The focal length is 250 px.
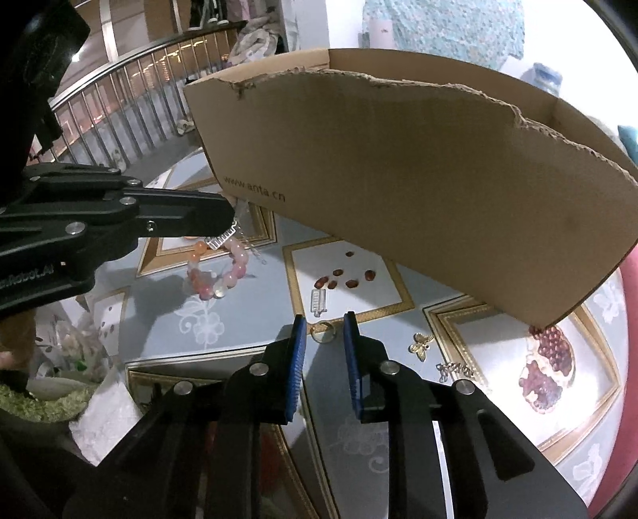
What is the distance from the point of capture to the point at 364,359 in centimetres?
8.3

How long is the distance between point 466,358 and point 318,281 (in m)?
0.089

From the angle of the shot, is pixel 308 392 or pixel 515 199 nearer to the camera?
pixel 515 199

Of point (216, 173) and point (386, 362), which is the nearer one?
point (386, 362)

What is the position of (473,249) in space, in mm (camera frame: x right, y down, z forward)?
(68, -7, 99)

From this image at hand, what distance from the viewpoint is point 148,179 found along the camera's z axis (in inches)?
46.81

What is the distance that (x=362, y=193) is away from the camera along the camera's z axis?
0.117 m

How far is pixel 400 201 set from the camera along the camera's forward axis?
0.107m

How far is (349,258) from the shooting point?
0.147 meters

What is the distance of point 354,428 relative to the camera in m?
0.084

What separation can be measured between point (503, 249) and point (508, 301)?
0.113 ft

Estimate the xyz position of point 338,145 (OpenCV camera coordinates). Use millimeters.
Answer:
(6, -54, 103)

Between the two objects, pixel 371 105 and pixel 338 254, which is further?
pixel 338 254

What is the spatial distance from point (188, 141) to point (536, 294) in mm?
2084

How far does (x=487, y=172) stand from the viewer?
2.77 inches

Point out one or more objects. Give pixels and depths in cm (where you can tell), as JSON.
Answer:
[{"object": "pink beaded bracelet", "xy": [218, 272]}, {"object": "small clear toothed clip", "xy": [223, 238]}, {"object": "clear hair clip", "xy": [318, 300]}, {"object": "small gold ring", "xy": [321, 332]}, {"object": "gold butterfly charm", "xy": [420, 346], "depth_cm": 10.6}, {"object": "worktop", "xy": [247, 343], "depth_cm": 11.4}]

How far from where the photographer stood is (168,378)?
9.7cm

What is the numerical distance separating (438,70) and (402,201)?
0.194m
